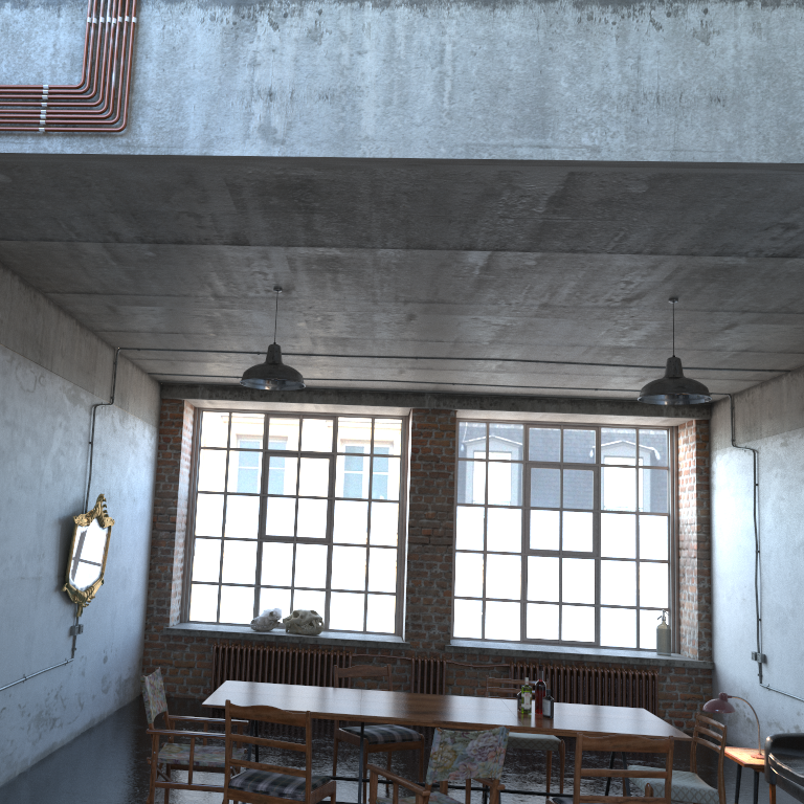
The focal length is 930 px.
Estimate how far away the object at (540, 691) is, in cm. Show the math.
Edges: (539, 667), (542, 714)
True span ≈ 32.8 cm
Apparent span = √((542 − 539)² + (714 − 667)²) = 47 px
Depth = focal length × true span / apparent span = 930 × 32.8 / 47 = 649.0 cm
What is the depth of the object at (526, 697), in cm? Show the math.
Edges: (527, 678), (527, 715)
True span ≈ 25.1 cm
Apparent span = 715 − 678 = 37 px
Depth = focal length × true span / apparent span = 930 × 25.1 / 37 = 630.9 cm
